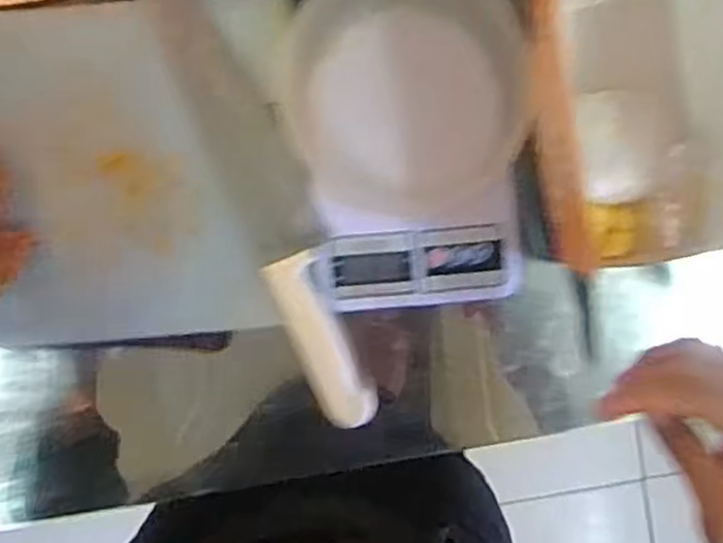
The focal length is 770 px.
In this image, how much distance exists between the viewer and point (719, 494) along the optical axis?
0.310 m

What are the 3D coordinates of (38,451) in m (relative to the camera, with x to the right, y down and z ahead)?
(-0.294, 0.164, 0.710)

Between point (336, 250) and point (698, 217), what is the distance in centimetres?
24.8

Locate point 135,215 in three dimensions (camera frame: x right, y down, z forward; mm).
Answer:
(-158, -39, 544)

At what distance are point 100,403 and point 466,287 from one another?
0.392 metres

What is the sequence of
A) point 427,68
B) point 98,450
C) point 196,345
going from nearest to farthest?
point 427,68, point 196,345, point 98,450

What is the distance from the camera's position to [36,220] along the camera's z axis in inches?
21.03

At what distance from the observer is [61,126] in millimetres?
533

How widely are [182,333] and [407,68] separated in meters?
0.239

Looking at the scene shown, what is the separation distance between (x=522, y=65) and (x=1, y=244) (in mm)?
366

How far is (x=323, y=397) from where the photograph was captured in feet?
1.733

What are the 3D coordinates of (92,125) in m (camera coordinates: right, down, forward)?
(-0.185, -0.101, 0.537)

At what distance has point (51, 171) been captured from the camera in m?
0.535

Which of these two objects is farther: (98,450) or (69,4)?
(98,450)

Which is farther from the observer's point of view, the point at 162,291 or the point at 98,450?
the point at 98,450

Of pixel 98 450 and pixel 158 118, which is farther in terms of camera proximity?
pixel 98 450

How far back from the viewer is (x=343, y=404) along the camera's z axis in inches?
20.81

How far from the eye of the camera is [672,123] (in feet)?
1.753

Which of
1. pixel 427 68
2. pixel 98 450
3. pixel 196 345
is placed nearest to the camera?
pixel 427 68

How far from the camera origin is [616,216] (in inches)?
21.07

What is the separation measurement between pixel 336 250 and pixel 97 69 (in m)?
0.205

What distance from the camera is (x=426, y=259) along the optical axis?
0.533m

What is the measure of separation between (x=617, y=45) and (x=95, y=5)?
1.207 feet
